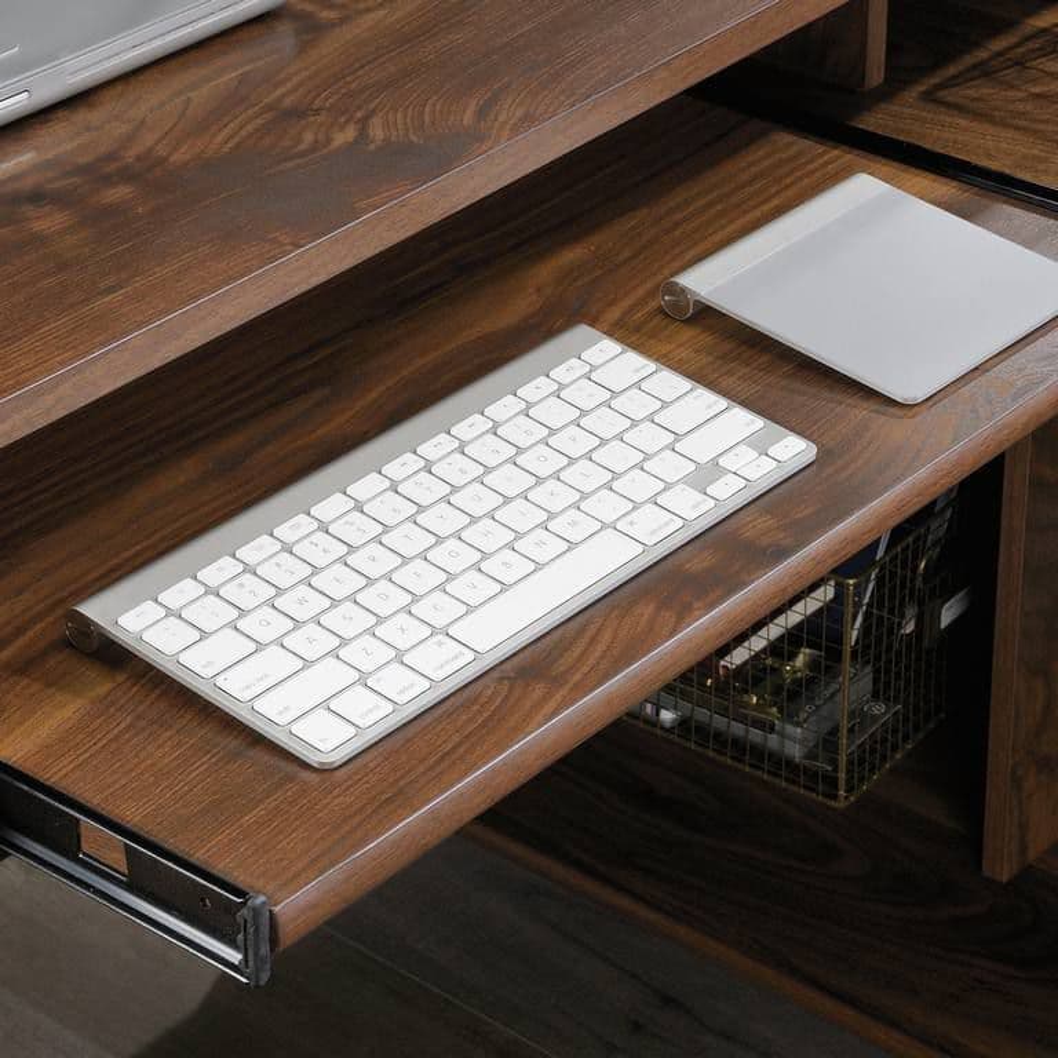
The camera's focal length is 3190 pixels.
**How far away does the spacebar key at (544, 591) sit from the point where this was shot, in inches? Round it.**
47 inches.

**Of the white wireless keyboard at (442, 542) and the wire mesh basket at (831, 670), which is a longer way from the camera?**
The wire mesh basket.

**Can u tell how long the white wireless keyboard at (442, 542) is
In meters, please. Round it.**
0.27 meters.

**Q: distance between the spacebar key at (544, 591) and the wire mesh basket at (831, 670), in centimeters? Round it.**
57 centimeters.

